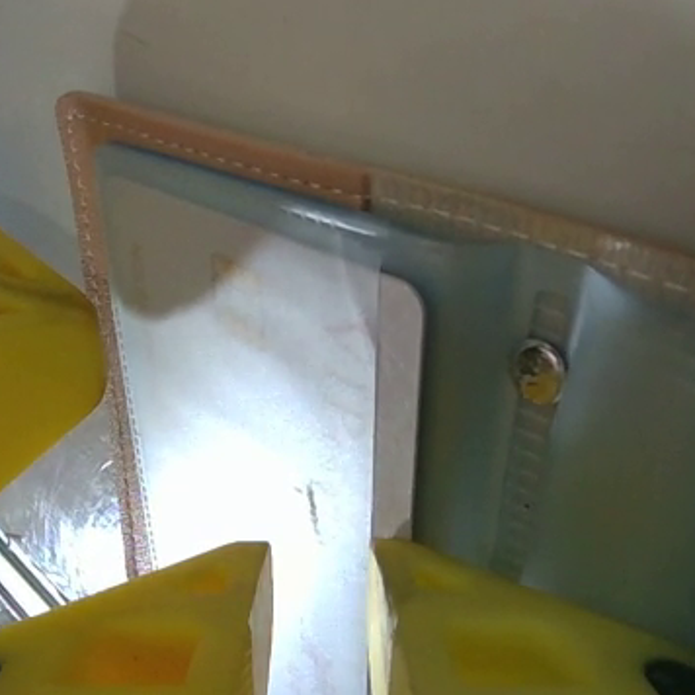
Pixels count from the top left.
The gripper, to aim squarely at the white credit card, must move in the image up.
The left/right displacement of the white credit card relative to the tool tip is 0.8 cm to the left.
